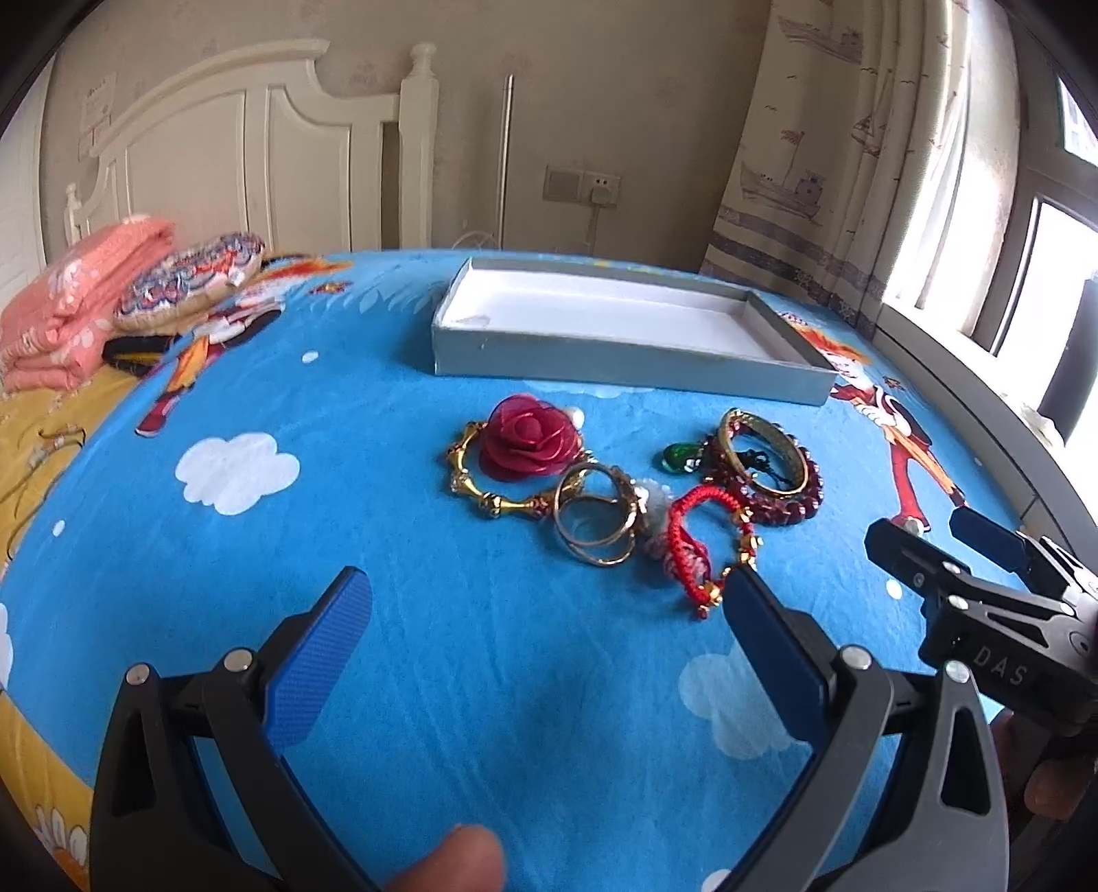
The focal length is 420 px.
Determine the vector, in centimetres, from the camera's origin to the red fabric rose, with components along x right, y up, z forward. Answer: (-0.9, 0.6, 19.2)
